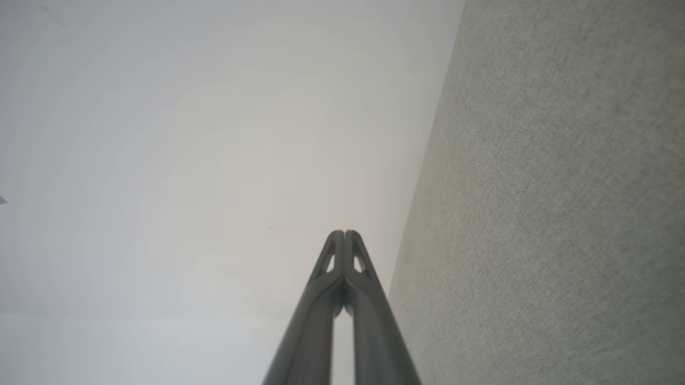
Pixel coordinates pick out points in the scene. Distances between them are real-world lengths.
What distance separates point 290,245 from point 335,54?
1.559 feet

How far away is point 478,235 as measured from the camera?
8.57 inches

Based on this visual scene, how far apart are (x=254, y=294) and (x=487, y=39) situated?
32.65 inches

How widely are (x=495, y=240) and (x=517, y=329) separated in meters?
0.060

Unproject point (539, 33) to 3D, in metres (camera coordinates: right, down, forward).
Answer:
(0.121, -0.096, 0.155)

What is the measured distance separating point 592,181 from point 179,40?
59.0cm

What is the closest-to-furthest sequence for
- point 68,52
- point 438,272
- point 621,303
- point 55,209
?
point 621,303
point 438,272
point 68,52
point 55,209

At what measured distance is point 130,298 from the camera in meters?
0.784

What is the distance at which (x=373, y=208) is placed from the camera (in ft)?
2.341

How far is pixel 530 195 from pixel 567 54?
8.0cm

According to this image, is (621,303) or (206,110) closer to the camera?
(621,303)

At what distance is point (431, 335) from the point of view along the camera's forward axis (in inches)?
12.69

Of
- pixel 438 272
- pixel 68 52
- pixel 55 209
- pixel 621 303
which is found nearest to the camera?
pixel 621 303

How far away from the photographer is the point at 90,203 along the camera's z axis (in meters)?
0.608

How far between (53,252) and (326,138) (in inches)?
30.71

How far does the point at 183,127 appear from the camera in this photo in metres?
0.545

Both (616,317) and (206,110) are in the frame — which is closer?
(616,317)

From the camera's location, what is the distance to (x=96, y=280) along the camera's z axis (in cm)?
73.2

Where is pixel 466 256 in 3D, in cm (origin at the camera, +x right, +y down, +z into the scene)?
(11.4, 6.0, 23.7)

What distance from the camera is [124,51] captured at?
455 mm

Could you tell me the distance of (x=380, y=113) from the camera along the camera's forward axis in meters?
0.570

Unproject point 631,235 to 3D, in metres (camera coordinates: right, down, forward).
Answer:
(0.121, 0.019, 0.104)

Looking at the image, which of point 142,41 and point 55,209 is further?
point 55,209
